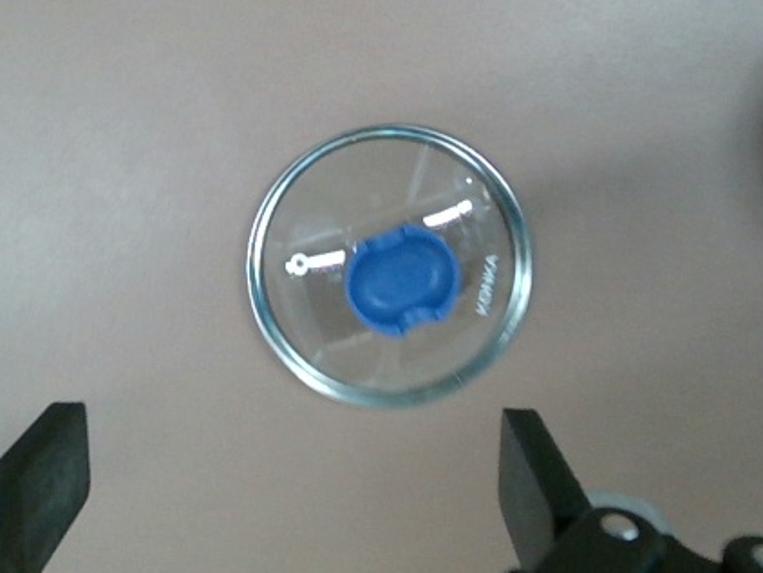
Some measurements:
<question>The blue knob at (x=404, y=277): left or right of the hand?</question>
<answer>Right, no doubt.</answer>
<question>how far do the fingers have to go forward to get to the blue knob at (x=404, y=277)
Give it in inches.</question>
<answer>Estimated 8.6 inches.</answer>
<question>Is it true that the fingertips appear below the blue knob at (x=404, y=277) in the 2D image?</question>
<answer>Yes.</answer>
